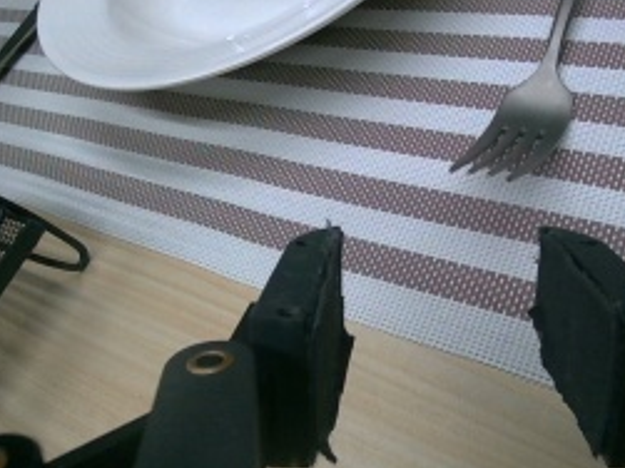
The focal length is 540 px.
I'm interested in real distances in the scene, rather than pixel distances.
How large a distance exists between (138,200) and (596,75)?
0.18 m

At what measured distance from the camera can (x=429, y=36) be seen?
20.5 cm

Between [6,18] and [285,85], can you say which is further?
[6,18]

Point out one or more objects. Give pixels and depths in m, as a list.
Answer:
- fork (544,73): 0.170 m

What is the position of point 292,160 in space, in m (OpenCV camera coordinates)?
(-0.007, -0.027, 0.203)

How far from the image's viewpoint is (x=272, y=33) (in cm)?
18.7

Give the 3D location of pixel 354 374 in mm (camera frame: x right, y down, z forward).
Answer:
(12, 40, 152)

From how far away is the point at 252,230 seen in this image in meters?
0.19

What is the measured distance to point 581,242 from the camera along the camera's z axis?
88 mm

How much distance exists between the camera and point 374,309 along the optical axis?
15.9 cm

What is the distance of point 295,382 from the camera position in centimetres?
7.4

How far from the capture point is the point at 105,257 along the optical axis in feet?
0.72

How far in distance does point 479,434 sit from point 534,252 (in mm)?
52

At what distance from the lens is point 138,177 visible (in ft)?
0.77

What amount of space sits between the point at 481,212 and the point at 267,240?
2.88 inches

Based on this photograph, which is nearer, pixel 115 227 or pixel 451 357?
pixel 451 357

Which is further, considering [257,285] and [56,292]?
[56,292]

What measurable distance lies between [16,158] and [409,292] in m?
0.22
